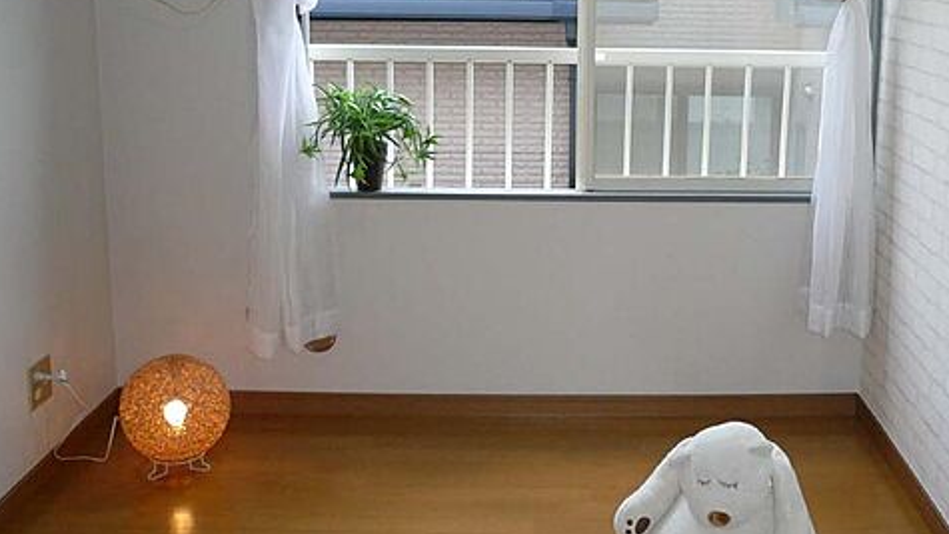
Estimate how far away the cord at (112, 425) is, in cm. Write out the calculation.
Opposite edges: (65, 378), (65, 462)
Physical span ≈ 23.0 cm
Span in pixels = 462 - 378 = 84 px
Focal length ≈ 1040 px
Distance = focal length * physical span / span in pixels = 1040 * 23.0 / 84 = 284.8 cm
